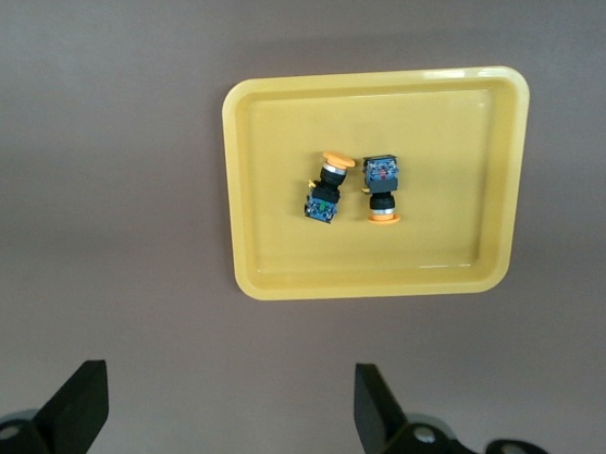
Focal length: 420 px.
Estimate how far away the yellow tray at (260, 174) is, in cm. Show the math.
Actual size ≈ 33.5 cm
Edge pixels: (227, 191), (519, 178)
Size in the image = sqrt((519 - 227)^2 + (191 - 178)^2) = 292 px
Depth = focal length * actual size / size in the image = 420 * 33.5 / 292 = 48.2 cm
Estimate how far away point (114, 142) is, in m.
0.504
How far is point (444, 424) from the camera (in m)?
0.599
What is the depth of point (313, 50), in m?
0.468
